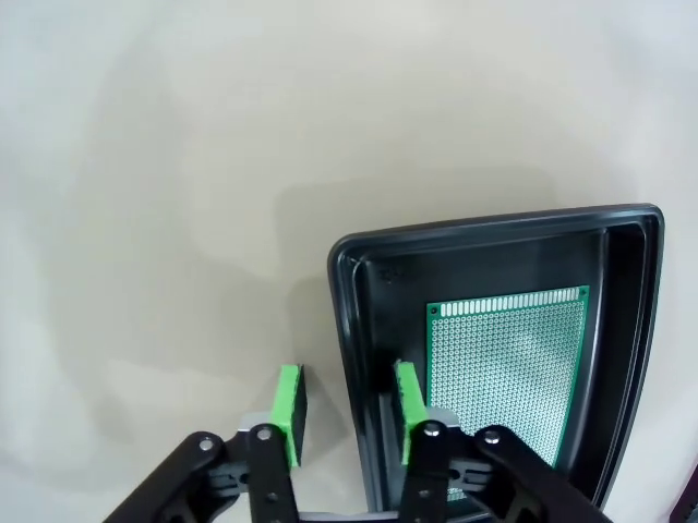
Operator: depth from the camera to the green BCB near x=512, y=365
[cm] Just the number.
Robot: 16.7
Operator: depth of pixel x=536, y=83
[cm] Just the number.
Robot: 13.8
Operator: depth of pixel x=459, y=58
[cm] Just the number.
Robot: 13.4
